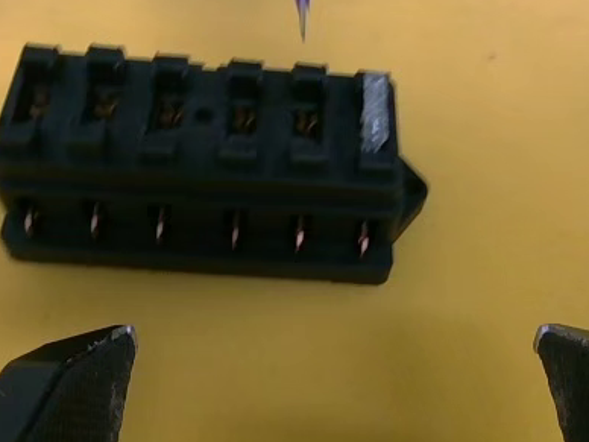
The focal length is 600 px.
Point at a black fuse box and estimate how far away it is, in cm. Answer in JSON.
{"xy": [161, 163], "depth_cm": 12.7}
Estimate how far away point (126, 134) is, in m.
0.131
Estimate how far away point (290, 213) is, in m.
0.133
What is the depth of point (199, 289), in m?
0.144
